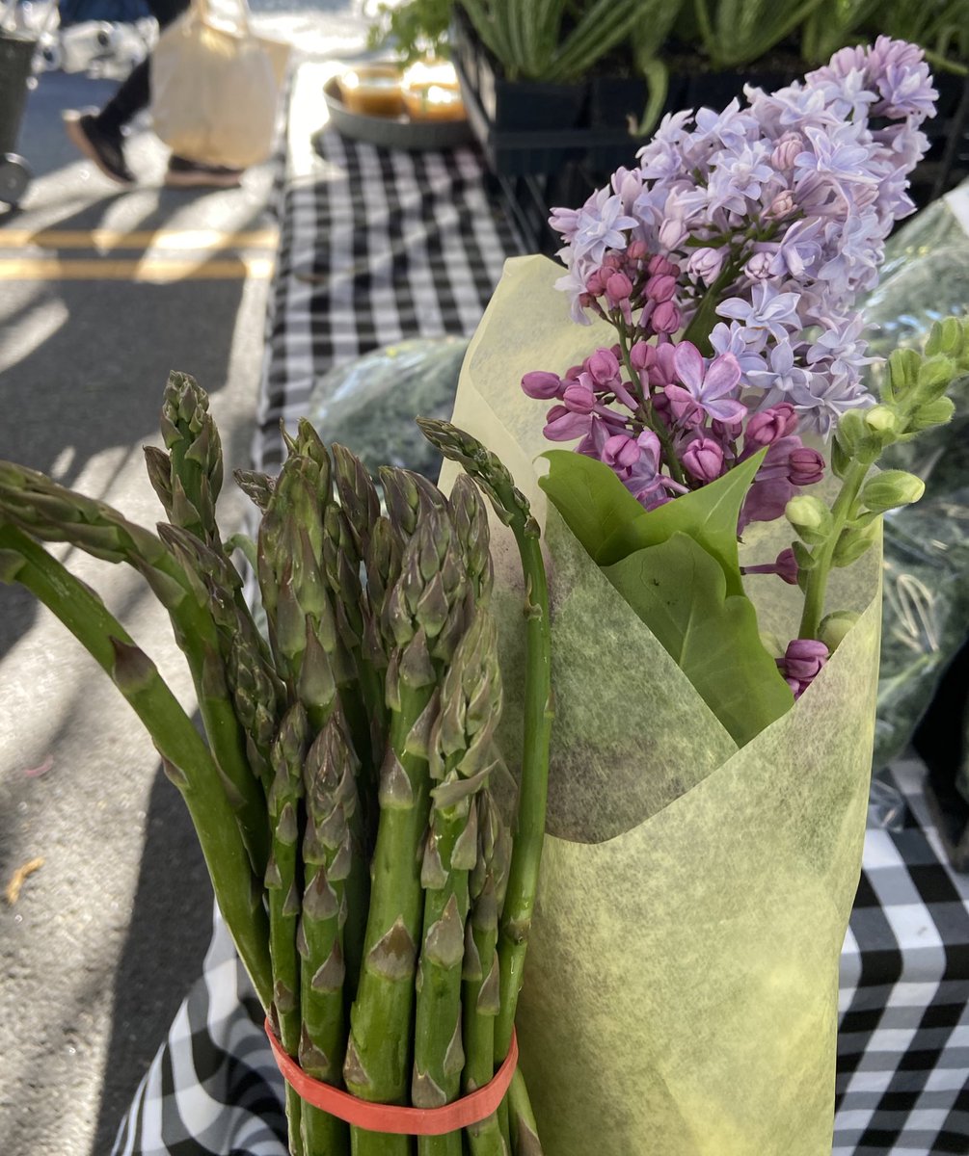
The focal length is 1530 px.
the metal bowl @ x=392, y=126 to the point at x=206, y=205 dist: 127 cm
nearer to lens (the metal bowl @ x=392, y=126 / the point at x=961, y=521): the point at x=961, y=521
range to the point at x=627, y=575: 62 cm
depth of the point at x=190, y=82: 284 cm
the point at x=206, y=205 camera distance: 357 cm
